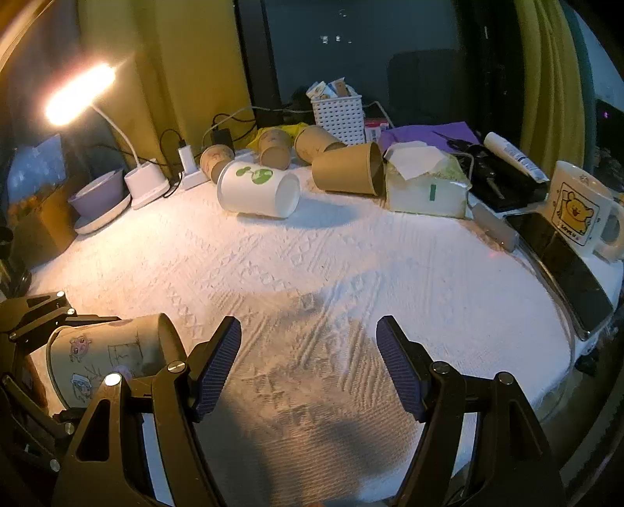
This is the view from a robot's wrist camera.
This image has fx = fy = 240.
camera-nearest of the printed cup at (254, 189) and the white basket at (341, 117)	The printed cup
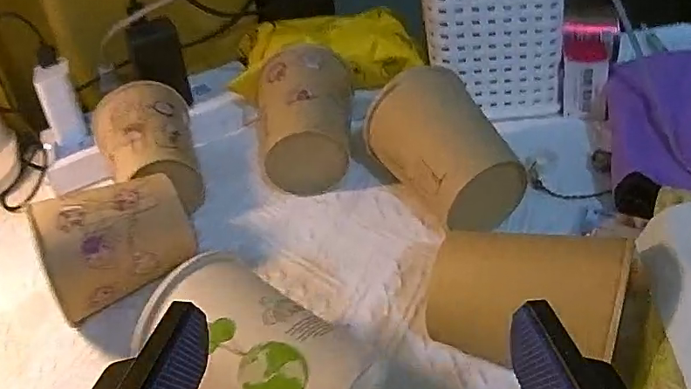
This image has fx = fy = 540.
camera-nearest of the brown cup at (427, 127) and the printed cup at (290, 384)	The printed cup
